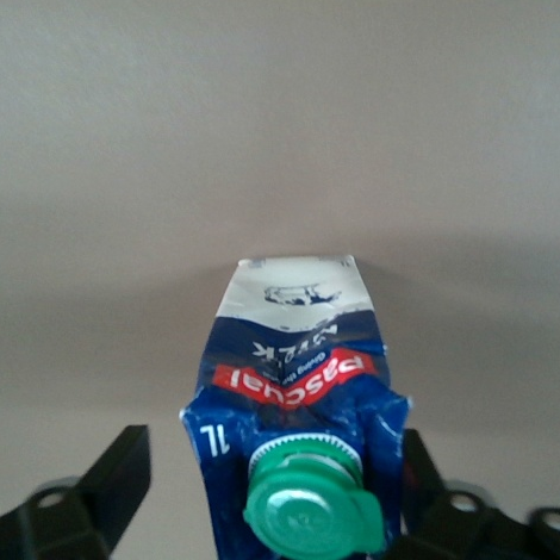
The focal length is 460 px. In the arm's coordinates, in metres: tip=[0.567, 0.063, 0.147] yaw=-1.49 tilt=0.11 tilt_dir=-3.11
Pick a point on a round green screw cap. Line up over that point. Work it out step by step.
Round green screw cap: at (306, 498)
Where the gripper would land: (276, 443)
Gap right in the picture: about 0.011 m
Gap up in the picture: about 0.017 m (as if seen from straight overhead; perspective puts the point's pixel below the landing spot)
Picture right, in the arm's axes = (cos(yaw), sin(yaw)) = (cos(-1.49), sin(-1.49)) = (0.081, -0.997)
Picture up, in the arm's axes = (-sin(yaw), cos(yaw)) = (0.997, 0.081)
Move = gap right * picture right + gap up * picture up = 0.011 * (0.081, -0.997) + 0.017 * (0.997, 0.081) = (0.018, -0.010) m
New position = tip + move = (0.567, 0.063) + (0.018, -0.010) = (0.585, 0.053) m
Distance to move = sqrt(0.018^2 + (-0.010)^2) = 0.021 m
Lined up already (within 0.02 m)? 0.021 >= 0.02, so no
